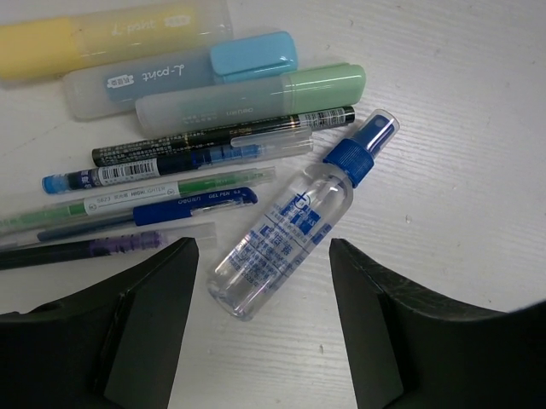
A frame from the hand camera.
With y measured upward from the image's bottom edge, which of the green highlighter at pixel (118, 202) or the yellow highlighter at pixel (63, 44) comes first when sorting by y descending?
the yellow highlighter
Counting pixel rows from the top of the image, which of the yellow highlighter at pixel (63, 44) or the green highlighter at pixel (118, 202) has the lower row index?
the yellow highlighter
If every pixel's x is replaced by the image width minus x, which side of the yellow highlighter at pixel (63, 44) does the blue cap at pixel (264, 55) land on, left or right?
left
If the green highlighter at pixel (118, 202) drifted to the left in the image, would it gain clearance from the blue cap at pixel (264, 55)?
yes
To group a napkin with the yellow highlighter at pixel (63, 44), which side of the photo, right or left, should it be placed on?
left
